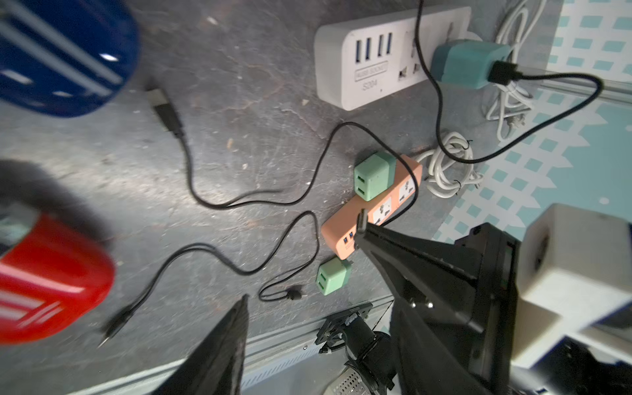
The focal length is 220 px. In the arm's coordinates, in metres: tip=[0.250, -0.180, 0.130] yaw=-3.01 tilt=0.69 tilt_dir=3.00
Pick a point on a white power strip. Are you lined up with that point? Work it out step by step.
White power strip: at (365, 52)
Going straight down, the gripper lands at: (224, 187)
Error right in the image: about 0.105 m
Error up in the image: about 0.079 m
Image right, in the arm's axes = (cos(yaw), sin(yaw)) = (cos(-3.01), sin(-3.01)) = (-0.991, -0.131)
Image up, in the arm's axes = (-sin(yaw), cos(yaw)) = (0.131, -0.991)
Move = error right * image right + error up * image up = 0.105 * (-0.991, -0.131) + 0.079 * (0.131, -0.991) = (-0.094, -0.092) m
New position = tip + move = (0.250, -0.180) + (-0.094, -0.092) = (0.156, -0.272) m
Length of the move = sqrt((-0.094)^2 + (-0.092)^2) = 0.132 m
Lined up (within 0.02 m)? 0.132 >= 0.02, so no
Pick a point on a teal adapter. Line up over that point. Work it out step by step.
Teal adapter: at (374, 173)
Going straight down, the gripper lands at: (224, 187)
Error right in the image: about 0.151 m
Error up in the image: about -0.035 m (measured parallel to the ground, though from here the point appears above the landing spot)
Image right, in the arm's axes = (cos(yaw), sin(yaw)) = (cos(-3.01), sin(-3.01)) = (-0.991, -0.131)
Image up, in the arm's axes = (-sin(yaw), cos(yaw)) = (0.131, -0.991)
Move = error right * image right + error up * image up = 0.151 * (-0.991, -0.131) + (-0.035) * (0.131, -0.991) = (-0.154, 0.015) m
New position = tip + move = (0.250, -0.180) + (-0.154, 0.015) = (0.096, -0.165) m
Length of the move = sqrt((-0.154)^2 + 0.015^2) = 0.155 m
Already lined up (within 0.02 m)? 0.155 >= 0.02, so no
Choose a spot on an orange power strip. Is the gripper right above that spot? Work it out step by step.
Orange power strip: at (336, 229)
Going straight down, the gripper lands at: (224, 187)
Error right in the image: about 0.105 m
Error up in the image: about -0.096 m
Image right, in the arm's axes = (cos(yaw), sin(yaw)) = (cos(-3.01), sin(-3.01)) = (-0.991, -0.131)
Image up, in the arm's axes = (-sin(yaw), cos(yaw)) = (0.131, -0.991)
Move = error right * image right + error up * image up = 0.105 * (-0.991, -0.131) + (-0.096) * (0.131, -0.991) = (-0.117, 0.081) m
New position = tip + move = (0.250, -0.180) + (-0.117, 0.081) = (0.133, -0.099) m
Length of the move = sqrt((-0.117)^2 + 0.081^2) = 0.142 m
Lined up (within 0.02 m)? 0.142 >= 0.02, so no
